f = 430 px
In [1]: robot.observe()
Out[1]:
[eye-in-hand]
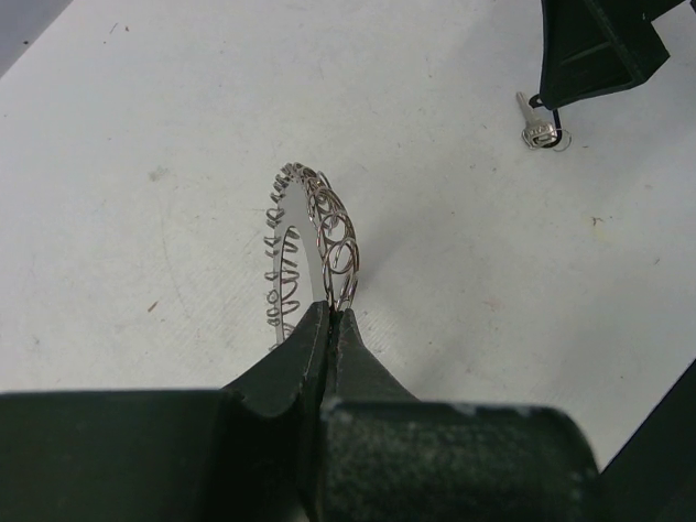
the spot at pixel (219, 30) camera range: 44.4 cm
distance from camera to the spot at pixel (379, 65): 39.5 cm
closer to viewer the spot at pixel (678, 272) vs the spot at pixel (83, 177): the spot at pixel (678, 272)
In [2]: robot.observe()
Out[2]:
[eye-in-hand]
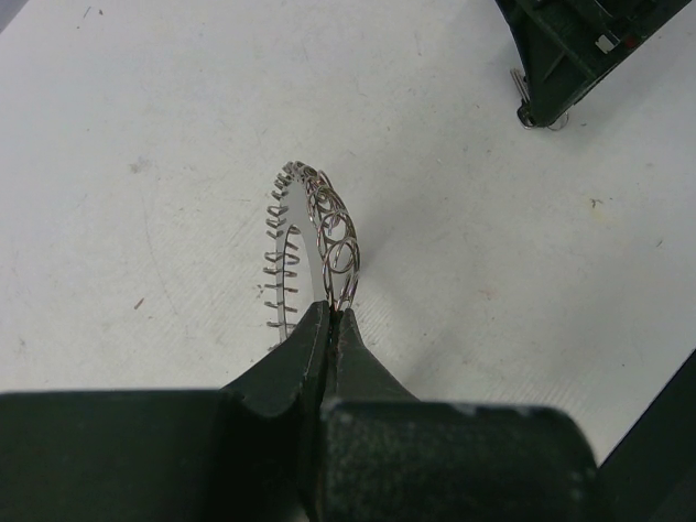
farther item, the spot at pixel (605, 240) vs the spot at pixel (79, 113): the spot at pixel (79, 113)
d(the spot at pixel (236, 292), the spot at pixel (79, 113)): 25.5 cm
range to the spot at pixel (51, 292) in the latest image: 39.4 cm
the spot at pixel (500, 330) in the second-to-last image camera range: 32.0 cm
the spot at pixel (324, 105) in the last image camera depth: 37.2 cm
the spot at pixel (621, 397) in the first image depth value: 29.3 cm
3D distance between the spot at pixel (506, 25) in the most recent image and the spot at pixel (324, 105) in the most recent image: 16.1 cm
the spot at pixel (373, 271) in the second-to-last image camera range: 35.0 cm
